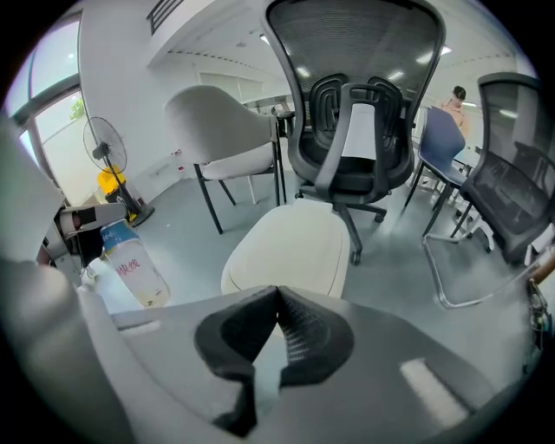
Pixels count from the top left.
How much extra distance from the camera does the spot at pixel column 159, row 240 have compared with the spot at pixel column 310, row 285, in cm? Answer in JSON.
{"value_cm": 77.0}
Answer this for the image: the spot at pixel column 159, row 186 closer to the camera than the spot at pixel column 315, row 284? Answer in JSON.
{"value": false}
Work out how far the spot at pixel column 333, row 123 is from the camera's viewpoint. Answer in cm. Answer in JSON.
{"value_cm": 34.8}
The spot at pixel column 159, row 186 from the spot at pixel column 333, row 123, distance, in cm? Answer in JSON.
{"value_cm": 279.6}
